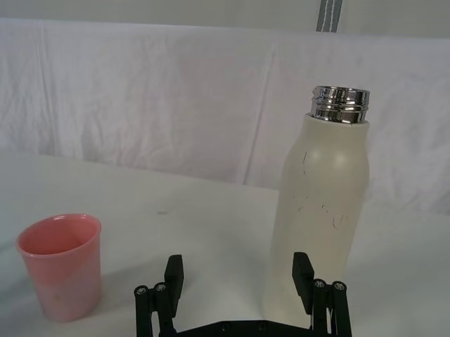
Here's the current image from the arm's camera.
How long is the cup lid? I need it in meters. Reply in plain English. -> Along its longest axis, the cup lid measures 0.101 m.
